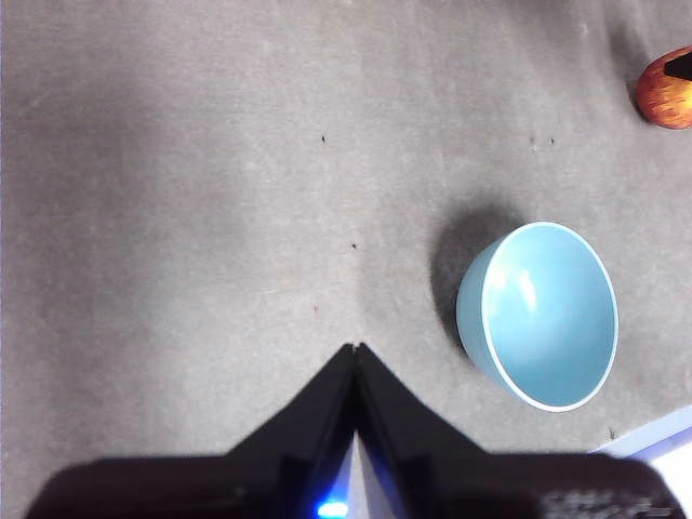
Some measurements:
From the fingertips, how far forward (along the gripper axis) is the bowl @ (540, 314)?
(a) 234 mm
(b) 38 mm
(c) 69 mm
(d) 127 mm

a

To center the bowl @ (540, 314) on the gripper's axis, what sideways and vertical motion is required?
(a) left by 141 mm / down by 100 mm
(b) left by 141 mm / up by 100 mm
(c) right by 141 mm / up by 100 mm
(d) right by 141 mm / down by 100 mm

d

